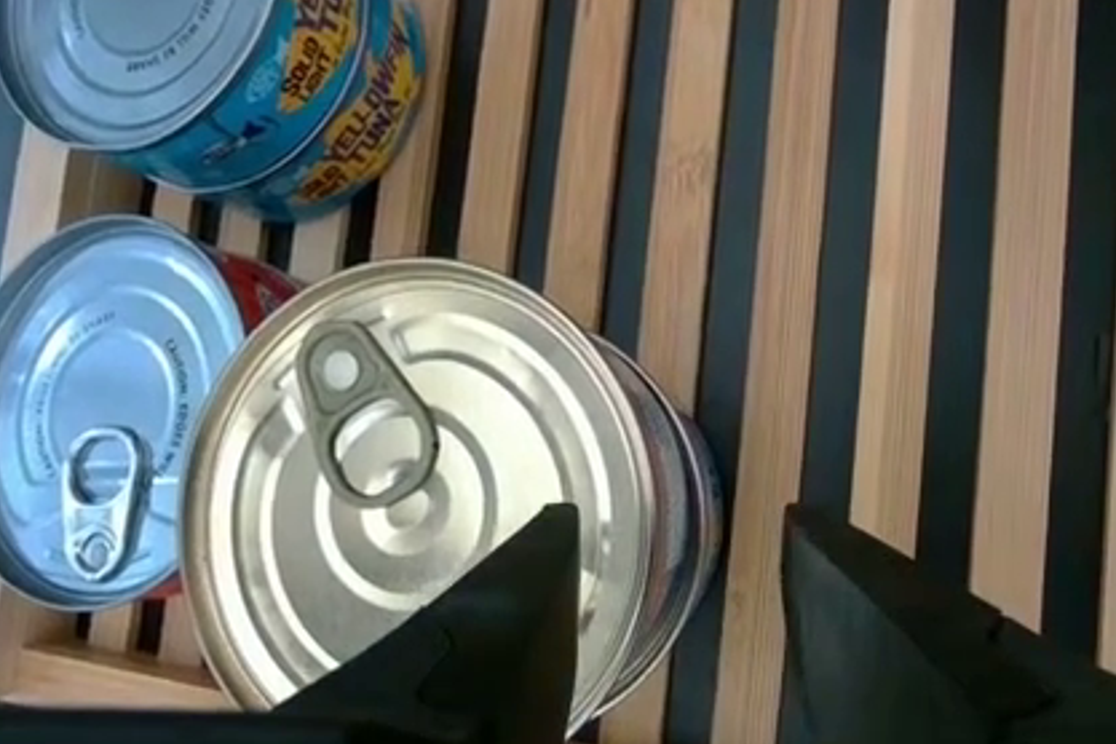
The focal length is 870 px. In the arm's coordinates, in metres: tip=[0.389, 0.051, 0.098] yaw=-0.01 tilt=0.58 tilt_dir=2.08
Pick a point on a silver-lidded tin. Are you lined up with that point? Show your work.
Silver-lidded tin: pixel (429, 496)
Going straight down, the gripper lands at: (790, 531)
Offset right in the picture: about -0.051 m
Offset up in the picture: about 0.006 m
Picture right, in the arm's axes = (cos(yaw), sin(yaw)) = (cos(-0.01), sin(-0.01)) = (1.000, -0.010)
Picture up, in the arm's axes = (-sin(yaw), cos(yaw)) = (0.010, 1.000)
Move = offset right * picture right + offset up * picture up = -0.051 * (1.000, -0.010) + 0.006 * (0.010, 1.000) = (-0.051, 0.007) m
Goal = tip + move = (0.389, 0.051) + (-0.051, 0.007) = (0.338, 0.058) m
Distance to move = sqrt((-0.051)^2 + 0.007^2) = 0.051 m
Lined up (within 0.02 m)? 0.051 >= 0.02, so no
